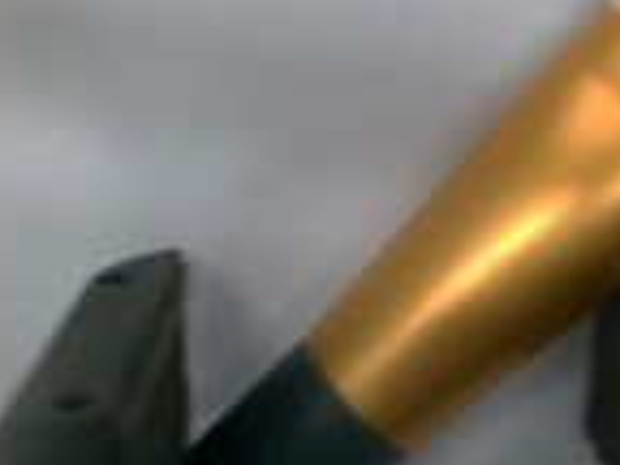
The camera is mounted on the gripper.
**What is the distance between the camera and point (208, 226) in inches? Roughly is fine.**
I'd estimate 4 inches.

**Which one is more distant from the lens: point (445, 376) or point (385, 187)?**
Point (385, 187).

**What's the range from the camera to point (471, 389) in inches? Roughly is fine.**
3 inches, roughly.

